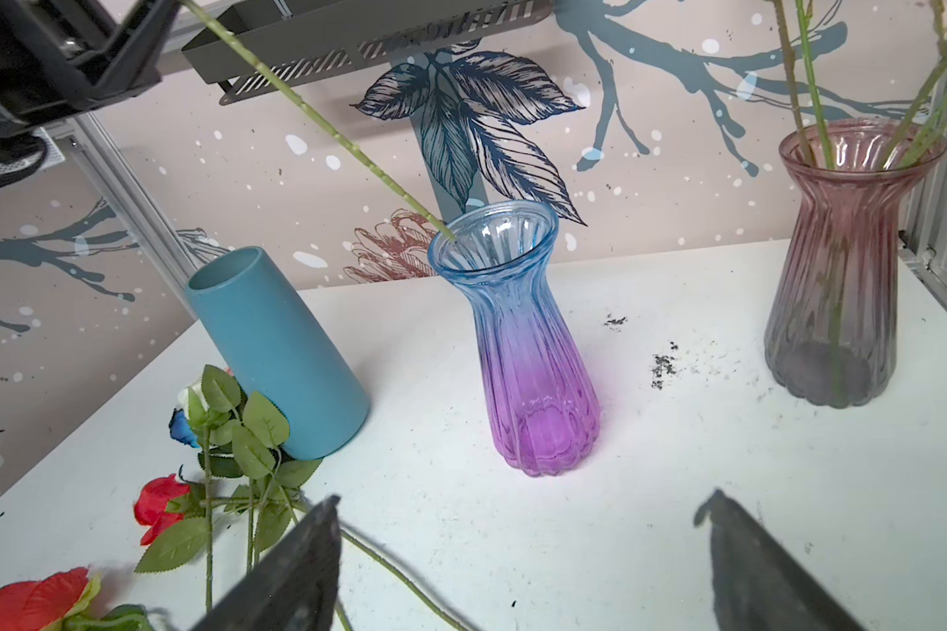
lateral move to align with the blue cylinder vase located at [274, 345]: left: 9.2 in
Euclidean distance to the thick green stem located at [826, 144] from fingertips: 14.3 in
the blue cylinder vase located at [274, 345] approach-axis distance ahead of gripper: 11.2 in
